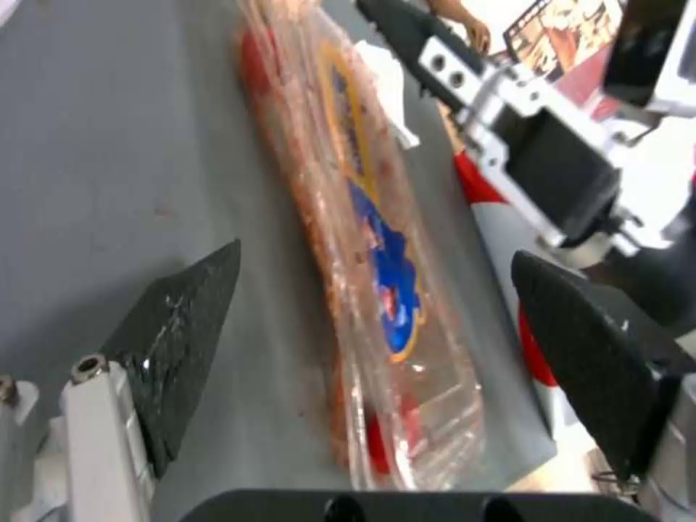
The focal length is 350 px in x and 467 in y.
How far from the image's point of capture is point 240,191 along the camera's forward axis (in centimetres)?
16.1

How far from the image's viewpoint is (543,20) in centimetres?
131.1

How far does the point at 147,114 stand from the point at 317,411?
0.113m

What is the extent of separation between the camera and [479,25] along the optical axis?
1.579 metres

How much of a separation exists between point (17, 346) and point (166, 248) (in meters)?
0.046

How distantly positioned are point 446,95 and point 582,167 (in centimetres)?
6.1

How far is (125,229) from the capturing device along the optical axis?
0.116m

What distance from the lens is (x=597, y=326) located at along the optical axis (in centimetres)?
8.6

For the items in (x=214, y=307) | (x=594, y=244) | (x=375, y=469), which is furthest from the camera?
(x=594, y=244)

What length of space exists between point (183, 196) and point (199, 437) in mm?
68

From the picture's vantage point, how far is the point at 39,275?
9.5 cm

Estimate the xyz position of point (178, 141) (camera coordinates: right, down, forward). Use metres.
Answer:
(-0.070, -0.036, 0.144)

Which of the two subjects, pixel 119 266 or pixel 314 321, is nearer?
pixel 119 266

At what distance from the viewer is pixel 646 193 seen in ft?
0.507

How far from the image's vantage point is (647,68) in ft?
0.510

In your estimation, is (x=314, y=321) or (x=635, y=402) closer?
(x=635, y=402)

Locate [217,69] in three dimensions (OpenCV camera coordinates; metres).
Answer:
(-0.066, -0.072, 0.178)

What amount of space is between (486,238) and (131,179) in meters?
0.391

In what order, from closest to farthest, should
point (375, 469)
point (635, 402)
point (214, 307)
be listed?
point (635, 402) → point (214, 307) → point (375, 469)

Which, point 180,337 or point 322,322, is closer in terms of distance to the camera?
point 180,337

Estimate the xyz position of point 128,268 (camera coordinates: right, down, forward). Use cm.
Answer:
(-7.1, 0.2, 11.3)

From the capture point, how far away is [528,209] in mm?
158

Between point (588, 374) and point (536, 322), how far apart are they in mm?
23
